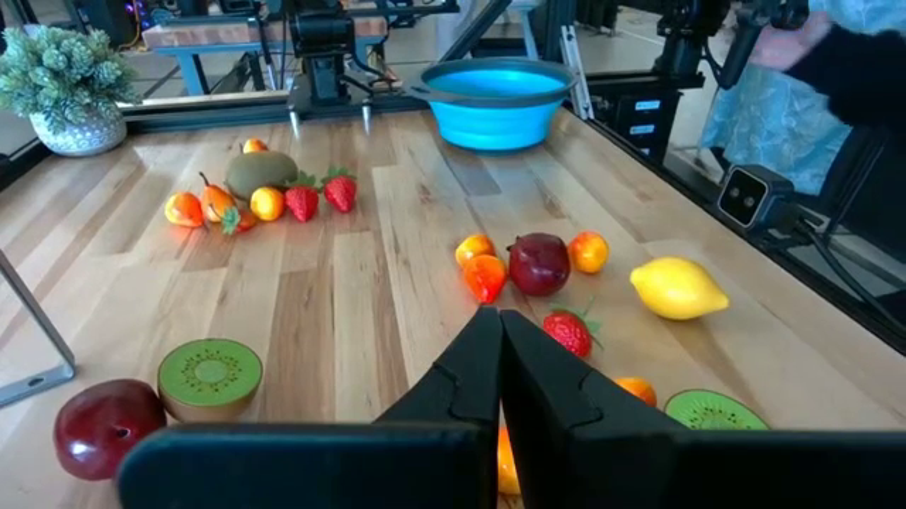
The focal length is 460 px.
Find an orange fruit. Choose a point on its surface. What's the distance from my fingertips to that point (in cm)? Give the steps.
Where the fingertips would meet: pixel (498, 338), depth: about 11.0 cm
Orange fruit: pixel (589, 249), depth: about 36.6 cm
Ahead = object depth - fingertip depth = 36.6 - 11.0 = 25.6 cm
Right of the fingertips: about 9.7 cm
Down from the fingertips: about -2.6 cm
Straight-line distance = sqrt(ahead^2 + right^2 + down^2) = sqrt(25.6^2 + 9.7^2 + (-2.6)^2) = 27.5 cm
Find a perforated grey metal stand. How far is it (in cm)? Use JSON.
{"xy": [58, 375], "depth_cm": 29.3}
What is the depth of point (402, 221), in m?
0.454
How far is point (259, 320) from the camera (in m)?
0.337
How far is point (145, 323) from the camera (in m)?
0.336
